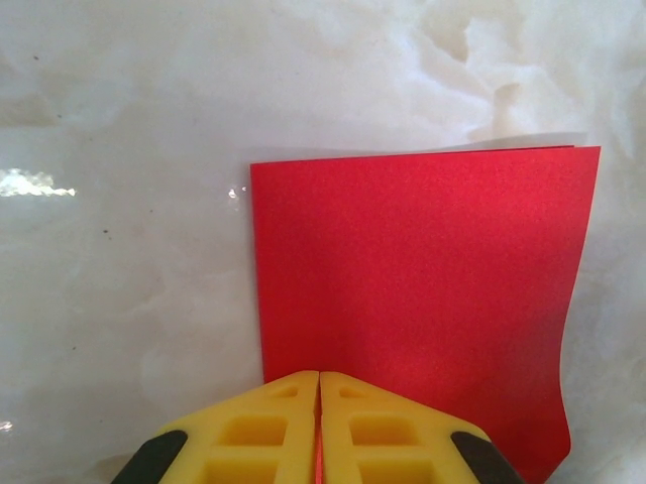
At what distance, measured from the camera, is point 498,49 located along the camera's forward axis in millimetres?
94

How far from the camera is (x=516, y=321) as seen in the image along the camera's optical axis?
0.11 meters

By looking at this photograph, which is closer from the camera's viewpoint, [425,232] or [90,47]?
[90,47]

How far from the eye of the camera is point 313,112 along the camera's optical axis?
8.0 cm

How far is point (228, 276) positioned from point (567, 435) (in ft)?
0.43

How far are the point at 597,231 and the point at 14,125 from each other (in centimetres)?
14.7

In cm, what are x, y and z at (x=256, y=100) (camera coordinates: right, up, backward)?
(-1.1, 2.8, -7.6)

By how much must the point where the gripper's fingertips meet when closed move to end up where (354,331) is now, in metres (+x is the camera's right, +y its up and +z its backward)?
(0.008, 0.014, 0.000)

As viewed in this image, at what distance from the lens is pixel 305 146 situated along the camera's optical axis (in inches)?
3.20

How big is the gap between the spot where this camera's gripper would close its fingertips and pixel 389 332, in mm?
22

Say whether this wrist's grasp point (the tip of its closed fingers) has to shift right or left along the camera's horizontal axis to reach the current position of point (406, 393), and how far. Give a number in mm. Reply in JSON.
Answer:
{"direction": "right", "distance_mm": 23}

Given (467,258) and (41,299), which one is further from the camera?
(467,258)

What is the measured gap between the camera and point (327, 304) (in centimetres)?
9.0

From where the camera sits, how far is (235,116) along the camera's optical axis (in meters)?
0.07

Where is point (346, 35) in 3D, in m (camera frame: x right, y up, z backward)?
(0.006, 0.042, -0.080)

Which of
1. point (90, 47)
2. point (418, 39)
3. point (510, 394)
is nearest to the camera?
point (90, 47)

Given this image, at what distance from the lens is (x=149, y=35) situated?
0.07 meters

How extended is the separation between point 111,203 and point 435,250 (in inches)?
2.82

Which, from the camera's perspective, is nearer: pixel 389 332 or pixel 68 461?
pixel 68 461

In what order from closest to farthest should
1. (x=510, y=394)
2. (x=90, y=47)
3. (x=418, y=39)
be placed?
(x=90, y=47), (x=418, y=39), (x=510, y=394)

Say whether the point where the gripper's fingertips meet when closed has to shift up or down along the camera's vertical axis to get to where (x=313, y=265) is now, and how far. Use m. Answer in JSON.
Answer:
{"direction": "up", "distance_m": 0.030}

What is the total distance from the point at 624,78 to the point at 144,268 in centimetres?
13.6

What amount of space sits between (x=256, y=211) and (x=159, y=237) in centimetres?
1.9

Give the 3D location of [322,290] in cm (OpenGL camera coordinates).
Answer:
(0.1, -1.0, -8.8)

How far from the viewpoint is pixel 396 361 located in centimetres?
10.0

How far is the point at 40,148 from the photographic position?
6.5cm

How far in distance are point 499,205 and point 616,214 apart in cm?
5.1
